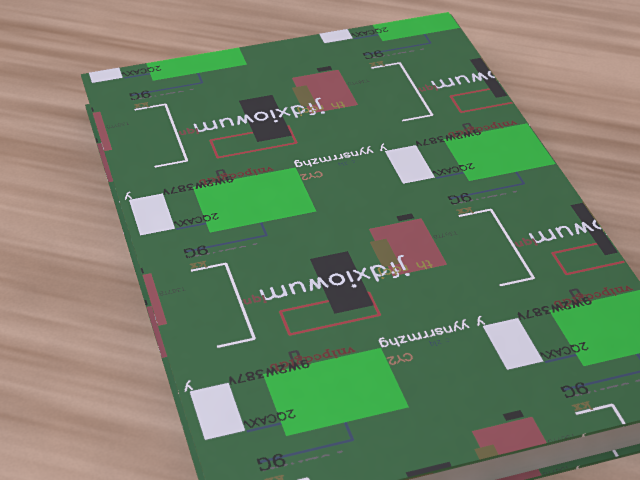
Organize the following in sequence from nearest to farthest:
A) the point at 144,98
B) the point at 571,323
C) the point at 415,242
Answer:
the point at 571,323, the point at 415,242, the point at 144,98

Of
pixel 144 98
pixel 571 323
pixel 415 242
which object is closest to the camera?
pixel 571 323

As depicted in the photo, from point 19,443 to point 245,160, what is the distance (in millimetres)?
109

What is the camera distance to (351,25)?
47.5 centimetres

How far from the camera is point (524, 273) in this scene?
361 millimetres

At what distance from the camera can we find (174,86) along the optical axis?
0.425 meters

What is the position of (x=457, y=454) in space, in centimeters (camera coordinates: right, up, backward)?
(3.1, -4.9, -31.5)

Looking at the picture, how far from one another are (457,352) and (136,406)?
0.081 metres

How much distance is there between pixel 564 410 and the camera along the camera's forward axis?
1.066 ft

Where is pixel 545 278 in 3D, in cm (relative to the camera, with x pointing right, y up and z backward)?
(5.9, -1.0, -35.9)

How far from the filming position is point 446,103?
0.418 m

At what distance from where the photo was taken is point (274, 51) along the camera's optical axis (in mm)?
440

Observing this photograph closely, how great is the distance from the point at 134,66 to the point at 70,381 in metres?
0.124

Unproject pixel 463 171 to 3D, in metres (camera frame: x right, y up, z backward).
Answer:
(0.041, 0.020, -0.393)

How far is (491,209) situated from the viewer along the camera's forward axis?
14.98 inches

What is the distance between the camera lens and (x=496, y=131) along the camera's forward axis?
1.337ft

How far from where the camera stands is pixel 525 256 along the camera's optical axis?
0.366m

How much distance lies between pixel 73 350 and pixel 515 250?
0.119 metres

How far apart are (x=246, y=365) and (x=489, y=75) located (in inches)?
5.62

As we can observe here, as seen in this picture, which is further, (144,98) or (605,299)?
(144,98)

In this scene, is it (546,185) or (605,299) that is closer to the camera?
(605,299)

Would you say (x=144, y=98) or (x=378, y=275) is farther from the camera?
(x=144, y=98)

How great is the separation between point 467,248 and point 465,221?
0.011 meters
